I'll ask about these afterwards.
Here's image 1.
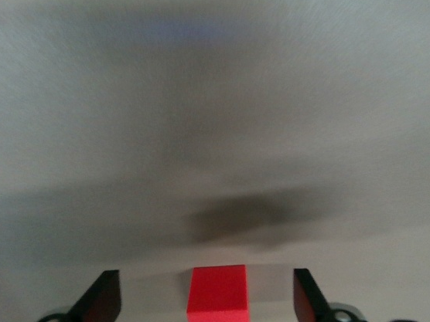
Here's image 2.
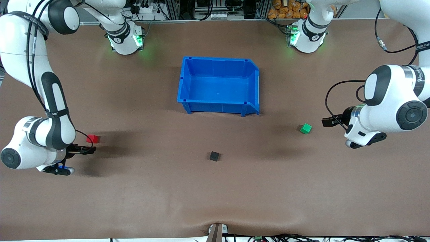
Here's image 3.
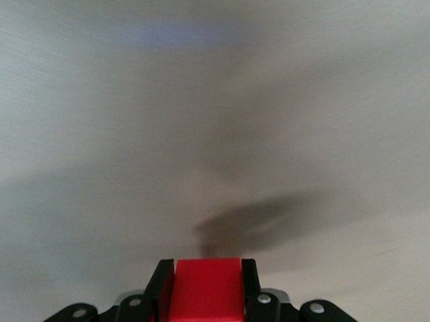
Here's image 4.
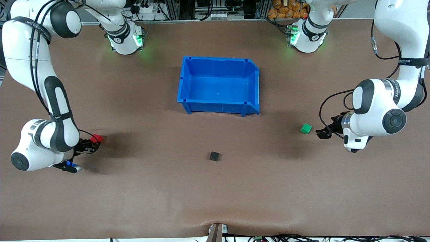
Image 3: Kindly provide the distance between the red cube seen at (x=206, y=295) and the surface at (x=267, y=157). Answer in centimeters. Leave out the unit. 7.1
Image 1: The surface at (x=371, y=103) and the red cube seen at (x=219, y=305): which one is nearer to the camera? surface at (x=371, y=103)
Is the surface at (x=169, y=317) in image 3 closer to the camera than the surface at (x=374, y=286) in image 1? Yes
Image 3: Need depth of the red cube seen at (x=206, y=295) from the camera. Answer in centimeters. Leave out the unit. 13.7
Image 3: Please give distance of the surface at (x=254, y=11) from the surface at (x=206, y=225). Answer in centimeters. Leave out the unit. 11.3
